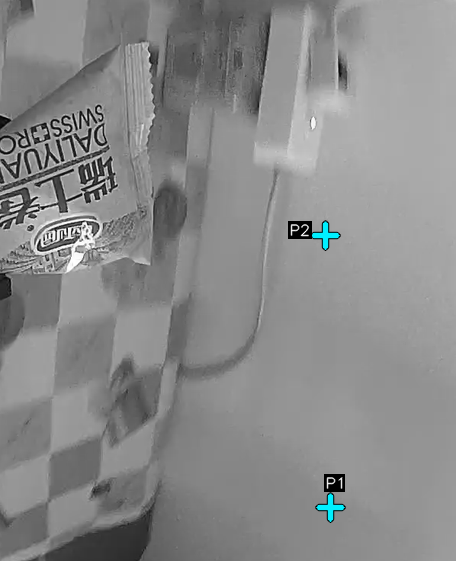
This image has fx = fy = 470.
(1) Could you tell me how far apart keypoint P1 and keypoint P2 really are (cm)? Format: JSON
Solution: {"answer_cm": 26.4}
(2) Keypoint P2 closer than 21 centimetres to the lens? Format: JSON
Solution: {"answer": false}
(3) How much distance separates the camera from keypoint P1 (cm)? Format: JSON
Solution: {"answer_cm": 42.2}
